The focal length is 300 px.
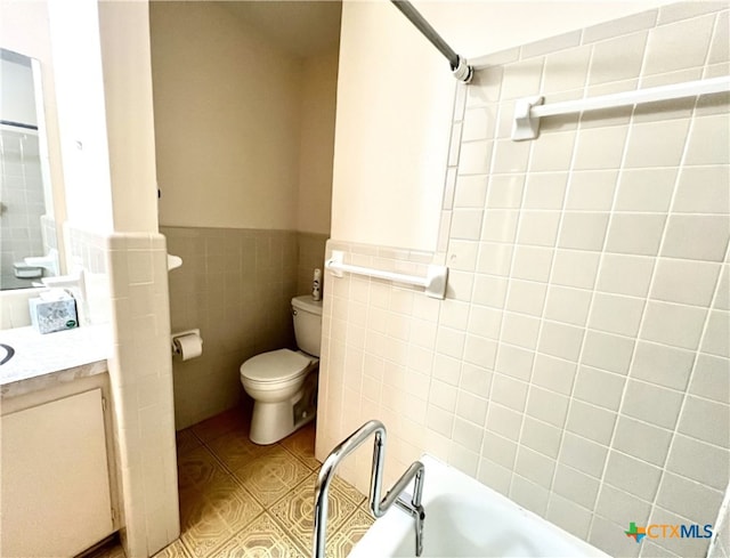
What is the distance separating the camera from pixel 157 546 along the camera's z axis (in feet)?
3.79

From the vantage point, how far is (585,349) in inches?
33.4

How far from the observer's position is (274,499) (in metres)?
1.40

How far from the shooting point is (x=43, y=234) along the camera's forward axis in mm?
1299

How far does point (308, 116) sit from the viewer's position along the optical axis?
6.84 ft

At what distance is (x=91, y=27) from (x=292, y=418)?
1861mm

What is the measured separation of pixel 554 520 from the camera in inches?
37.3

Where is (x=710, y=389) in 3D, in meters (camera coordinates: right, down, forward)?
(0.80, 0.26, 0.71)

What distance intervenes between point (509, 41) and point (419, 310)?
89 centimetres

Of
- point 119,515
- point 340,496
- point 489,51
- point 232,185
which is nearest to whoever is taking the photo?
point 489,51

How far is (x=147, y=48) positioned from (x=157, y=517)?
1619 mm

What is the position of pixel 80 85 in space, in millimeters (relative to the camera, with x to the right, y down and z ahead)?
(-941, -641, 1008)

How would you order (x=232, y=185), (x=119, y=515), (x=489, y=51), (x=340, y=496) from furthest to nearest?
(x=232, y=185)
(x=340, y=496)
(x=119, y=515)
(x=489, y=51)

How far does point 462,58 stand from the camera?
90 cm

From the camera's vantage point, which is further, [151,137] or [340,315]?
[340,315]

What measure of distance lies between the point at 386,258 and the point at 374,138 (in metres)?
0.49

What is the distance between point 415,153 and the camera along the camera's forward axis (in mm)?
1133

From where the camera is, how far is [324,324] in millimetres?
1491

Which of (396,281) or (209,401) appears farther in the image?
(209,401)

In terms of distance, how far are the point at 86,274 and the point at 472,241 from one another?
56.4 inches

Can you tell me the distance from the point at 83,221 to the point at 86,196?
0.10 metres

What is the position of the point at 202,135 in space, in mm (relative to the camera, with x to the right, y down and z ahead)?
(-882, -780, 1654)

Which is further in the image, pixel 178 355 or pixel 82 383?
pixel 178 355
